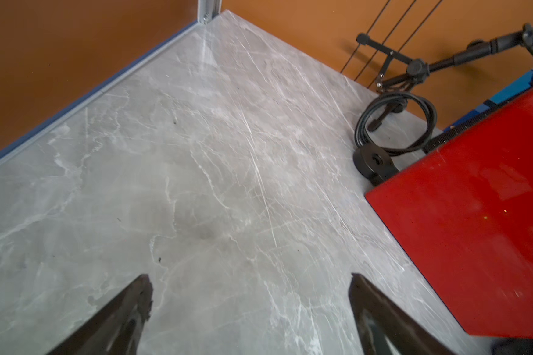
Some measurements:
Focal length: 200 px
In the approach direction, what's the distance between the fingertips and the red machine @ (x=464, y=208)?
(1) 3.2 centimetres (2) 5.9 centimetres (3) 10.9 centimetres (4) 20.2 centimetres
3
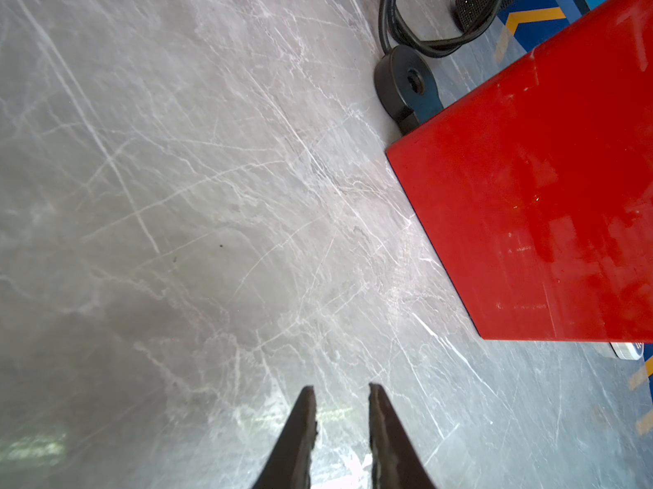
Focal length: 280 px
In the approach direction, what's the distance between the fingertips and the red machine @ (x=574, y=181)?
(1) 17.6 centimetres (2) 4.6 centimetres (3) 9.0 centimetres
3
